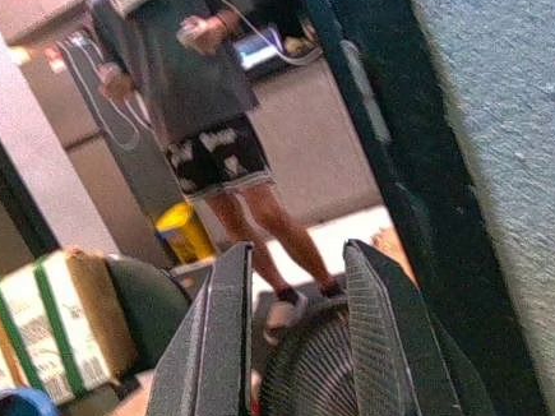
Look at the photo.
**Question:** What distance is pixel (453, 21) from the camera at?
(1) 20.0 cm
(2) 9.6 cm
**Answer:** 1

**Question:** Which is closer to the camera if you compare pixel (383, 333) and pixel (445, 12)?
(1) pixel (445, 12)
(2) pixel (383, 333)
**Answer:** 2

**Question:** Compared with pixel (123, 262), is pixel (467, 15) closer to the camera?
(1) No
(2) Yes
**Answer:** 2

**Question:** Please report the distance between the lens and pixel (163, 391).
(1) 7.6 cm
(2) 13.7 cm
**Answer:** 1

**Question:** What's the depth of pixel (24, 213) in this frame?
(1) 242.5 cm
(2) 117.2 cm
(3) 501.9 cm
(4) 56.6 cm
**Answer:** 2

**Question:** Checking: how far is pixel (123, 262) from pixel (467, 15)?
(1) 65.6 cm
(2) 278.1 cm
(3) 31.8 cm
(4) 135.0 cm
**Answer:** 1

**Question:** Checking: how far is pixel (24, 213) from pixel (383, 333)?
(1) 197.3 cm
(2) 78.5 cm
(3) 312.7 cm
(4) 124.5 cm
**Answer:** 4

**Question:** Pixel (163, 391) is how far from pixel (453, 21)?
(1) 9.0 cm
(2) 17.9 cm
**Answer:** 2

